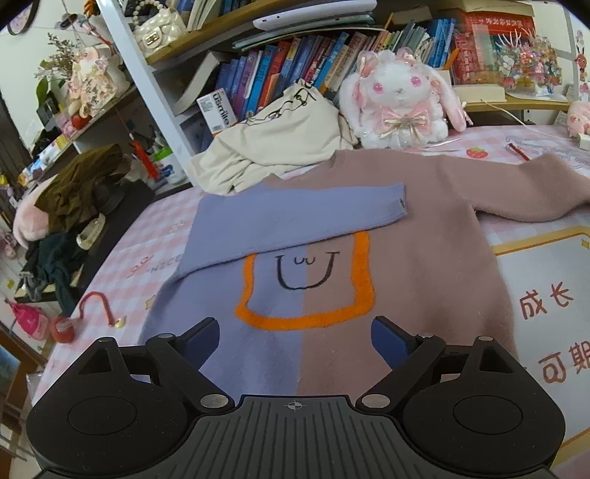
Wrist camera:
How far is the spot at (329, 385) from the spot at (328, 210)? (in cm) Leave out the unit.
21.4
For this image, determine the depth of the spot at (477, 145). (in cm) Leave out the unit.
36.7
Please tell me the depth of the spot at (277, 220) as seen from the camera. (in cm) Leave out the unit.
35.3
